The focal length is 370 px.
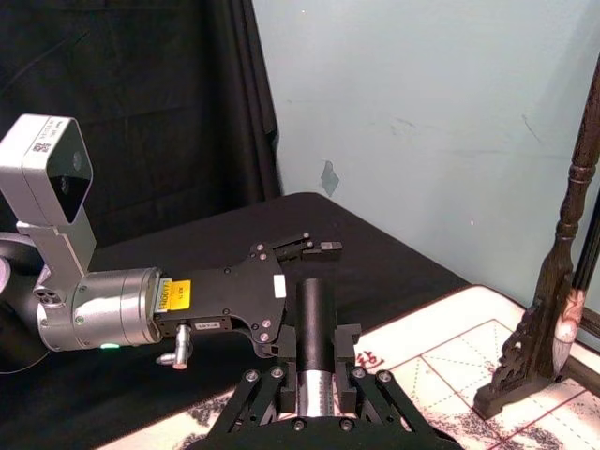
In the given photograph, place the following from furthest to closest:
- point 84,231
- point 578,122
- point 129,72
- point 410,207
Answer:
point 129,72, point 410,207, point 578,122, point 84,231

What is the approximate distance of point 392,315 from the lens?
16.54 inches

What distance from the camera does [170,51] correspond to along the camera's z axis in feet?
2.53

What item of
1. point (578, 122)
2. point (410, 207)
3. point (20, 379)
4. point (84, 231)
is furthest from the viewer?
point (410, 207)

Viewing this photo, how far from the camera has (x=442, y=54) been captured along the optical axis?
40.9cm

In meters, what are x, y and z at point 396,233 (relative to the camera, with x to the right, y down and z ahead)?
(0.154, 0.014, 0.581)

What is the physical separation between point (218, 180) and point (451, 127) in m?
0.63

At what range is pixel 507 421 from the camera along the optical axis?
11.61 inches

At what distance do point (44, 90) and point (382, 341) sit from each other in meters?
0.73

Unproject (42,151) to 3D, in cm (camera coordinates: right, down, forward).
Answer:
(-11.3, -3.3, 16.1)

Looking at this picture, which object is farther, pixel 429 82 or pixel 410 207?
pixel 410 207

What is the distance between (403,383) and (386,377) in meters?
0.22

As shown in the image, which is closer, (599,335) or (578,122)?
(599,335)

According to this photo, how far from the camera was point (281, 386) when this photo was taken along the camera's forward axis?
14.1cm

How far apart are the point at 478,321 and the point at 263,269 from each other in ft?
0.83

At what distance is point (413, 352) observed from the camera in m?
0.37

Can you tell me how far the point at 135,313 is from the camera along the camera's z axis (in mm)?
256

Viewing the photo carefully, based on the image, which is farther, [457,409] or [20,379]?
[20,379]

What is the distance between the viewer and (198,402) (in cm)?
34.6

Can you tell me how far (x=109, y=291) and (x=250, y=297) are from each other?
10.0 cm

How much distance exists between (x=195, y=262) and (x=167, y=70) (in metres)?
0.45

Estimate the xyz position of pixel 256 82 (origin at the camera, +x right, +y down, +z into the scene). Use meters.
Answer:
(-0.095, -0.327, 0.841)

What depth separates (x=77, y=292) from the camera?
0.843 ft
